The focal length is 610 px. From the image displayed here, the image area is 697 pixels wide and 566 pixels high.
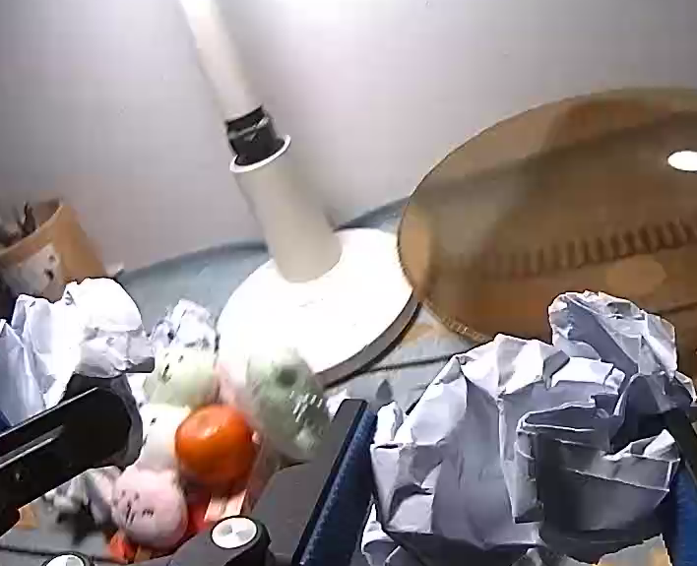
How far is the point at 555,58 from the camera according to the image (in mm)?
401

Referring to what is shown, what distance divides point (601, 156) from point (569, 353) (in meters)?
0.358

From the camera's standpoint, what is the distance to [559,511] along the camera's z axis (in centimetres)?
9.5

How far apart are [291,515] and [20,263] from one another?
510 millimetres

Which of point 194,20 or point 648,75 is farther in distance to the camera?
point 648,75

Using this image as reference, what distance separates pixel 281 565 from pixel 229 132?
36.9cm

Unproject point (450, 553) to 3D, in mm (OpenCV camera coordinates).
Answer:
(17, 51, 104)

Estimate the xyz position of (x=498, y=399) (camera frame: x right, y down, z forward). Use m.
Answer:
(0.026, 0.021, 0.104)

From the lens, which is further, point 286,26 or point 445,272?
point 286,26

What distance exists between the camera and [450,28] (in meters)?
0.405

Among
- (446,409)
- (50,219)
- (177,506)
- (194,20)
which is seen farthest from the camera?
(50,219)

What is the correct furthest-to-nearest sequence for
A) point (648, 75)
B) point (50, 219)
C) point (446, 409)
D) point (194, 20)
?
point (50, 219) > point (648, 75) > point (194, 20) > point (446, 409)

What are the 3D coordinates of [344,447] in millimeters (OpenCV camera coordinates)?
(-2, 29, 104)

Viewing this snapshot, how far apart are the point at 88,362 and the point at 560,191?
1.173 feet

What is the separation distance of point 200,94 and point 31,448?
388mm

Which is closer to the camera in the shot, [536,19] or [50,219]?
[536,19]

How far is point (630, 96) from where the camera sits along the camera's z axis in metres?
0.399

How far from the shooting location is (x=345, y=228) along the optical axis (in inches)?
20.36

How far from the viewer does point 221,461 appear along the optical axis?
0.952 feet

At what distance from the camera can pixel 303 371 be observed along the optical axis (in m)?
0.257

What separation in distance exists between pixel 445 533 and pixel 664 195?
0.360m

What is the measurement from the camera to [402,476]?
0.344 feet

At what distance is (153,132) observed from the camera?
506 mm
